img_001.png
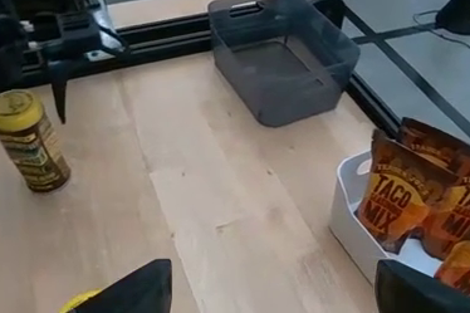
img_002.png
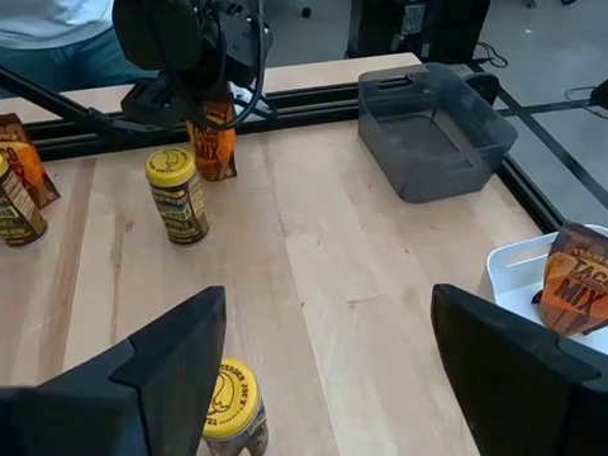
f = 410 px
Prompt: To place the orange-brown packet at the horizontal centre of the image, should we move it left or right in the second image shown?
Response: left

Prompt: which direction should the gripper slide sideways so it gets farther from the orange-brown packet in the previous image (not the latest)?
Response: left

